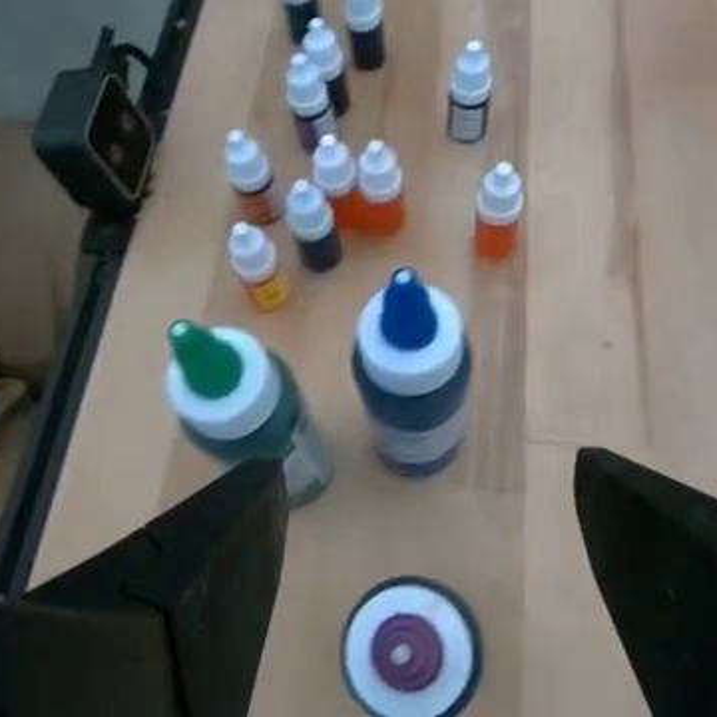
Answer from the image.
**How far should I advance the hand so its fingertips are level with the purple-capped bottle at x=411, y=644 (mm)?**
about 8 mm

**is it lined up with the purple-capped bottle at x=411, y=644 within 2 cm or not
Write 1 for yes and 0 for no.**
0

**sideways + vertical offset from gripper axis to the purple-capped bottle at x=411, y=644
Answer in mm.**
left 2 mm, then down 45 mm

